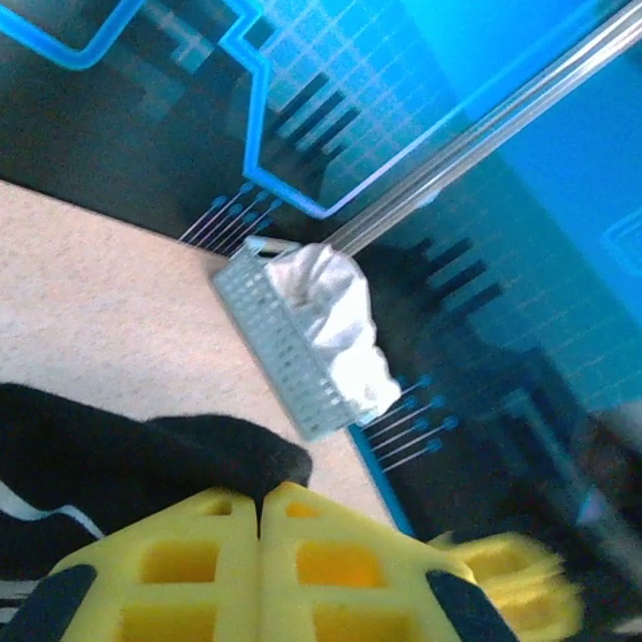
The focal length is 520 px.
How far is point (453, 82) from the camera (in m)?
0.695
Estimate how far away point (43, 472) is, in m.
0.111
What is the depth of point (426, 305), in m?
0.829
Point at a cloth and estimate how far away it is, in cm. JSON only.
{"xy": [20, 493], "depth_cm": 11.1}
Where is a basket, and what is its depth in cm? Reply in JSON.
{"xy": [320, 410], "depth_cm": 67.7}
